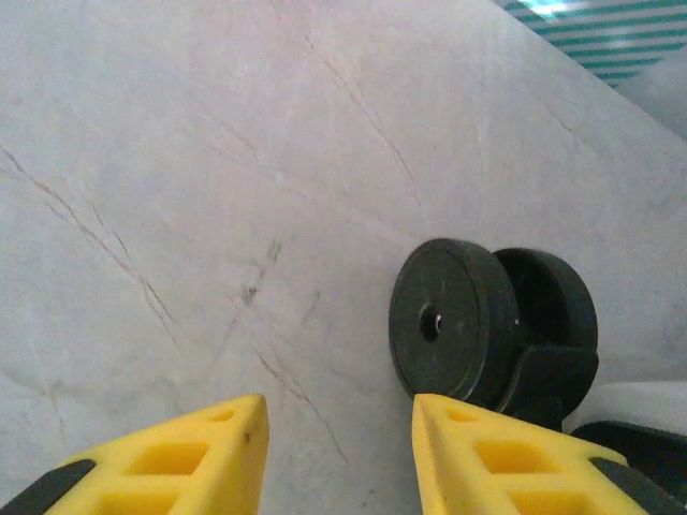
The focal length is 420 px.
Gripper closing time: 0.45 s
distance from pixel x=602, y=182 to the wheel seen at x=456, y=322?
approximately 14.8cm
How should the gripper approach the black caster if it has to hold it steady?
Close the jaws gently around its sides, since it may roll or swivel when pushed.
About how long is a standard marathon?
About 42 kilometres
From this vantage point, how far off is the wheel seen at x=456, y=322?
approximately 13.7cm
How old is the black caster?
The photo can't show how old the caster is.
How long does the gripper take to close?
The gripper takes 0.45 s to close.
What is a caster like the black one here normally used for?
It lets furniture or equipment roll easily across a floor.
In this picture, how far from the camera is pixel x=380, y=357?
approximately 16.2cm
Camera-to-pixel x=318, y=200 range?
approximately 16.3cm
